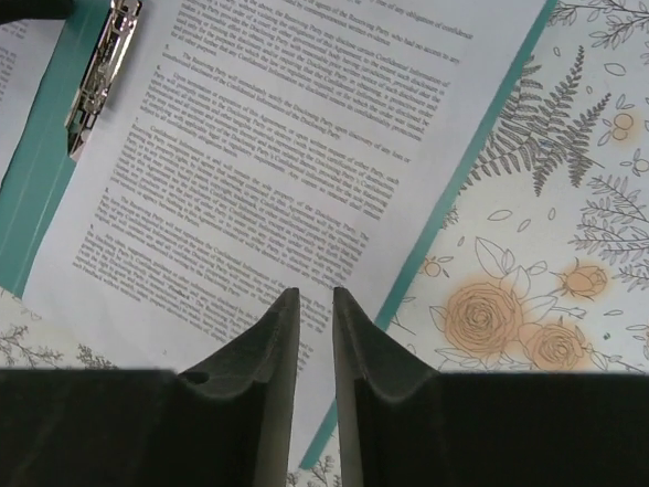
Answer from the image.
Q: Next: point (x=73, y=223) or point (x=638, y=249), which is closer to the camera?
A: point (x=638, y=249)
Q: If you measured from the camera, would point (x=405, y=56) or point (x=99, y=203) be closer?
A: point (x=405, y=56)
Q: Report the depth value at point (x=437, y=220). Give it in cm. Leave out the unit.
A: 24.0
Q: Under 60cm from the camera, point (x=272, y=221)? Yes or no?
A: yes
